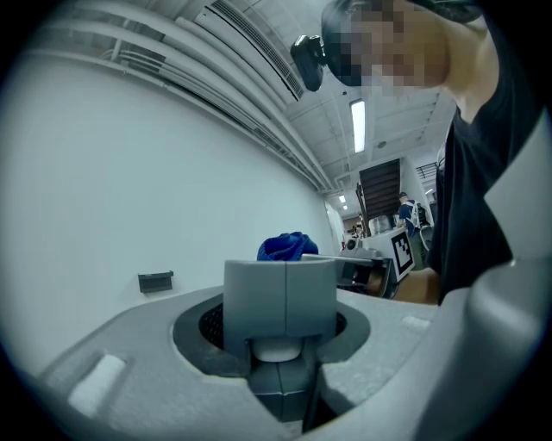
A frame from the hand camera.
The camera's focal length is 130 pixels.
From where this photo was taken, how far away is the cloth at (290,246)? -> 5.3 in
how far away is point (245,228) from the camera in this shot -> 44.5 in
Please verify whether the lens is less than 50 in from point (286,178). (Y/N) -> N
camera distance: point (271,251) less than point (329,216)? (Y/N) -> Y
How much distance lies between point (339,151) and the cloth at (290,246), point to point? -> 120.0 in
